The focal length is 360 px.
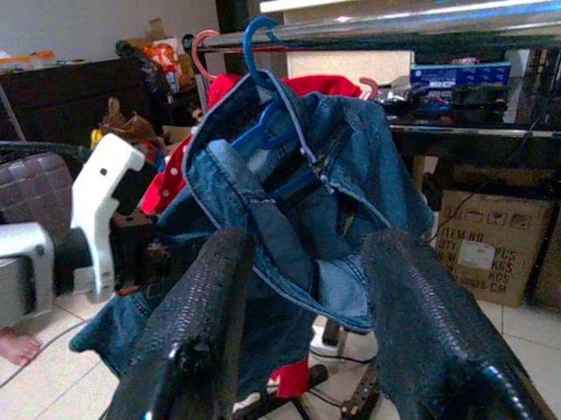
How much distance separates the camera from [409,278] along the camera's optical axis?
0.072 meters

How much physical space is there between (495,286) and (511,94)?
53.4cm

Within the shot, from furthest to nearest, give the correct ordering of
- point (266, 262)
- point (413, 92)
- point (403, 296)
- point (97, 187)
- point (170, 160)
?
point (413, 92) > point (170, 160) > point (266, 262) > point (97, 187) > point (403, 296)

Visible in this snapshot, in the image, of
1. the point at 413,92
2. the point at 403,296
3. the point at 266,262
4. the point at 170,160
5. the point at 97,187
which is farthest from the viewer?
the point at 413,92

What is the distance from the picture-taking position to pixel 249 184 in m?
0.334

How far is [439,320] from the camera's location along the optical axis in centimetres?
6.2

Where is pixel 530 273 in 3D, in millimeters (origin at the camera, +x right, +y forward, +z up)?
(710, 987, -192)

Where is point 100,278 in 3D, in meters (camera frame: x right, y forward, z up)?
(-0.125, 0.240, -0.050)

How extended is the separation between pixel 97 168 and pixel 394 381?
9.28 inches

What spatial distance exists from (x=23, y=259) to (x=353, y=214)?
0.320 m

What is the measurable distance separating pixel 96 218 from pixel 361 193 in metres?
0.245

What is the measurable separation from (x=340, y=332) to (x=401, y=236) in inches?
40.27

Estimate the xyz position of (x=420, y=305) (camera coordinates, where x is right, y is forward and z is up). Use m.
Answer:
(0.026, 0.066, -0.019)

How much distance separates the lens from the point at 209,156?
32.6 cm

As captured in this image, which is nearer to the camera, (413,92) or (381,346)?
(381,346)

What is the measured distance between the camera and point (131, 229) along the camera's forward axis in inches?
9.76

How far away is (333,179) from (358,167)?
0.050 metres

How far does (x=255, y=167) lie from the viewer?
36.6cm

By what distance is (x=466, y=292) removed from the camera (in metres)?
0.068

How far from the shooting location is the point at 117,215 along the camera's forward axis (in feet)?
0.818

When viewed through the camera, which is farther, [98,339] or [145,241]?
[98,339]

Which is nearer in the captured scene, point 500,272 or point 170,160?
point 170,160

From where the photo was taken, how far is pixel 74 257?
236 mm
